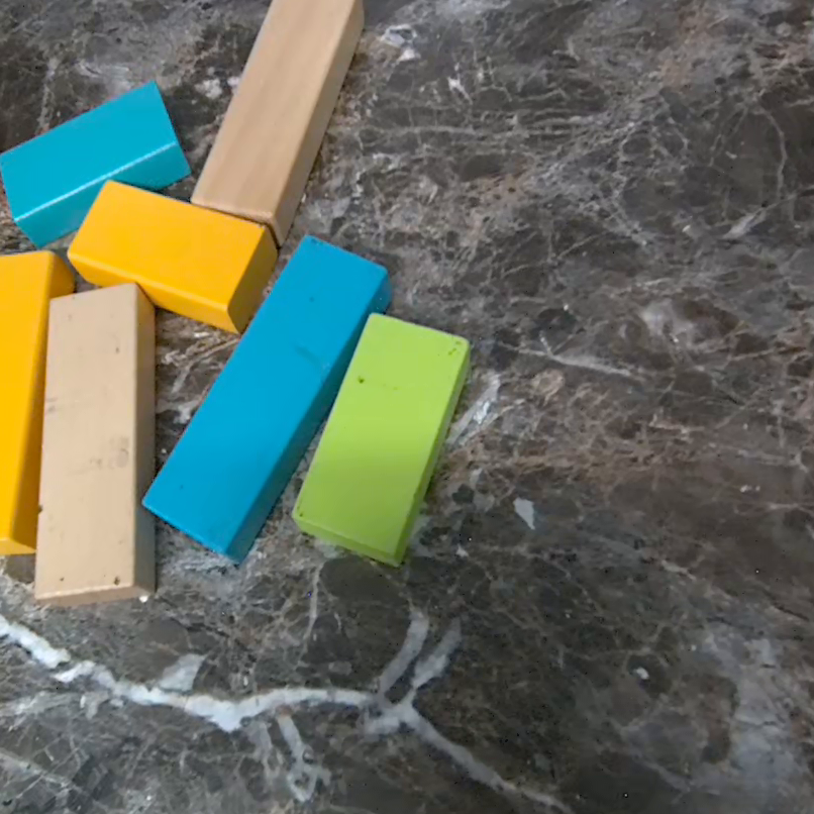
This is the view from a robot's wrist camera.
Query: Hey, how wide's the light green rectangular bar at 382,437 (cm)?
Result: roughly 3.2 cm
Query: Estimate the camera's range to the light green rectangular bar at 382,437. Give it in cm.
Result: roughly 18.3 cm
